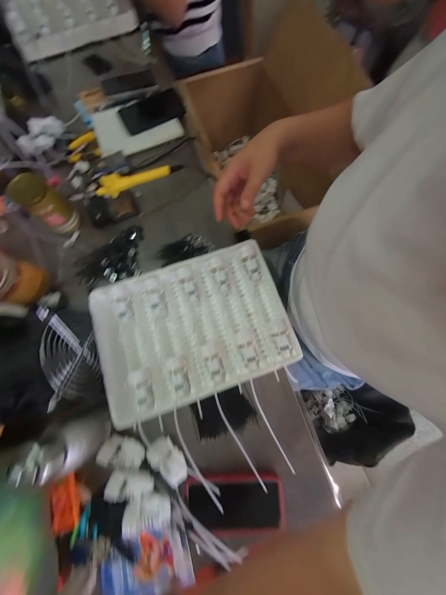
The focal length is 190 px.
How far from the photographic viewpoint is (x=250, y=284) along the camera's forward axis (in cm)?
38.6

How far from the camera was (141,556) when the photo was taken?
1.001 ft

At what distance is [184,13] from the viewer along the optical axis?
58.0 centimetres

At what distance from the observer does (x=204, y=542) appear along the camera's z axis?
30.5cm

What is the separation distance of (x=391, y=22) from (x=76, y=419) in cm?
188.6

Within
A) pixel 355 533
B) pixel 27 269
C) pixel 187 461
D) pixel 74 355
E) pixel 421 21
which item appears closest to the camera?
pixel 355 533

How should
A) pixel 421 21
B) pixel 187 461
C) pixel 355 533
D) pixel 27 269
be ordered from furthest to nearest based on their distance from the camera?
pixel 421 21
pixel 27 269
pixel 187 461
pixel 355 533

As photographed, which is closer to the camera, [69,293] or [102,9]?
[69,293]

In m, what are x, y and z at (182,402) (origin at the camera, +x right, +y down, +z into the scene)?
(-0.068, 0.177, 0.322)

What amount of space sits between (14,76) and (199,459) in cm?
97.2

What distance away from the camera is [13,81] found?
475mm

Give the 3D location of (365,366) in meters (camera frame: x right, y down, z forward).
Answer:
(0.164, 0.079, 0.220)

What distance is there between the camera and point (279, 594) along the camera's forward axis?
0.678 ft

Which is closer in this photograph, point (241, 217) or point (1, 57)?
point (241, 217)

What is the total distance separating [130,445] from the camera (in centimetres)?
33.4

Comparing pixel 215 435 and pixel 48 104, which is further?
pixel 48 104

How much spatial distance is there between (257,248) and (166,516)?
0.48m

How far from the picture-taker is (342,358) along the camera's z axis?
26.6 centimetres

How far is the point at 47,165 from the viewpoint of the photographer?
0.45m

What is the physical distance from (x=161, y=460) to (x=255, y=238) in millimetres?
536

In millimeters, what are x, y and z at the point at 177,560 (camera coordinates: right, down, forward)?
(-75, 431, 314)

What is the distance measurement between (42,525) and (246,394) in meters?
0.34

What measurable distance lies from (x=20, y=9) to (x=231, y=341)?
1.03 m
